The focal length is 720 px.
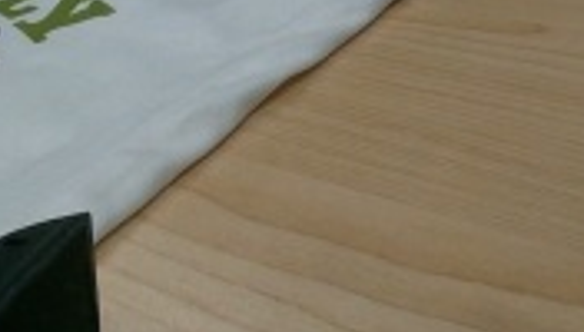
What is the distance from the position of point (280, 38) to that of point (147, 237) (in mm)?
83

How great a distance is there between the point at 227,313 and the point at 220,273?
0.038ft

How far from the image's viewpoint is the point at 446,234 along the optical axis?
0.167m

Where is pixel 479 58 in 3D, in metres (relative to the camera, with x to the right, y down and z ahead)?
(0.058, -0.033, 0.223)

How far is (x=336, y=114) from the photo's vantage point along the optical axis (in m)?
0.204

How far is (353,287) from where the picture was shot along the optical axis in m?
0.156

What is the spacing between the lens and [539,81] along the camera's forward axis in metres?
0.212

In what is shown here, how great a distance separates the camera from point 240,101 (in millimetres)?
203

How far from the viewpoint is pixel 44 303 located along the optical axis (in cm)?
8.3

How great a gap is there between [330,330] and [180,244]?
0.043m

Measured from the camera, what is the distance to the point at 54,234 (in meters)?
0.090

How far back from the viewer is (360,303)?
153mm

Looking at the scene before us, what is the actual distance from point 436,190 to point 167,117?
0.246 ft

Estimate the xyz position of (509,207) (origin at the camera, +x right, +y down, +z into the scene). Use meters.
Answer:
(0.052, 0.010, 0.172)

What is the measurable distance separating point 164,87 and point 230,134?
2.7cm

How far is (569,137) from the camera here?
191 millimetres

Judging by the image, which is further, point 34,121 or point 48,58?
point 48,58

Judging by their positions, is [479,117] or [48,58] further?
[48,58]

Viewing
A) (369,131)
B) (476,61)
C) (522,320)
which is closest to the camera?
(522,320)

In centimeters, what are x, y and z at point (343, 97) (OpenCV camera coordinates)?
(1.5, -1.9, 21.0)

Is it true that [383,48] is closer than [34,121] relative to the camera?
No

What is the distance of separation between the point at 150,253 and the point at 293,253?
0.109ft

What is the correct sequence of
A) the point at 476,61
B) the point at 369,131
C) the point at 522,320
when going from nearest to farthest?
the point at 522,320 < the point at 369,131 < the point at 476,61
